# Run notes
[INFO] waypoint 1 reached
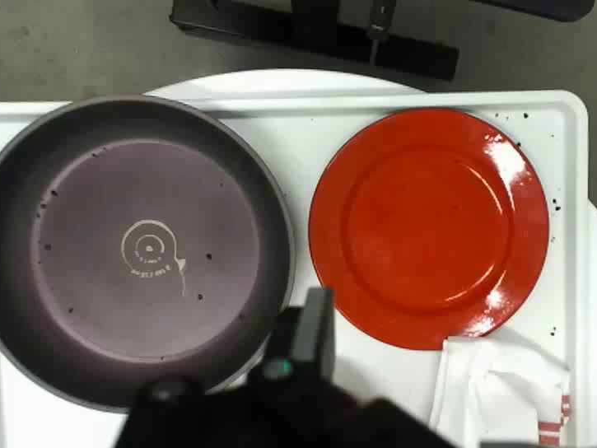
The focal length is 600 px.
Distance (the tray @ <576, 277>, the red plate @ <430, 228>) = 6.8 inches.
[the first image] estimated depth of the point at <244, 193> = 25.3 inches.
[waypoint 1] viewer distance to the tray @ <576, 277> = 24.7 inches.
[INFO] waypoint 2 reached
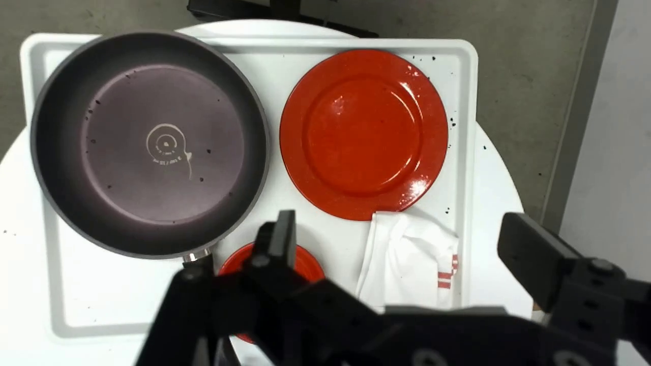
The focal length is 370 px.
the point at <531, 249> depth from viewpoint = 5.5 inches.
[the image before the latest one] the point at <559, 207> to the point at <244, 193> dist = 13.3 inches.
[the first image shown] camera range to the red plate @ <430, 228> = 25.0 inches.
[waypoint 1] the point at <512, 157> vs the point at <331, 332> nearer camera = The point at <331, 332>.
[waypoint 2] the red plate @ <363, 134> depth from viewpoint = 22.4 inches.
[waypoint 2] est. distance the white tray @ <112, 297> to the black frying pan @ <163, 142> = 10.1 inches.
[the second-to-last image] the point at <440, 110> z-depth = 24.2 inches.
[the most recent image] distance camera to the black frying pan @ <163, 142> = 21.8 inches.
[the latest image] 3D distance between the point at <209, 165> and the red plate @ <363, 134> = 9.4 inches.
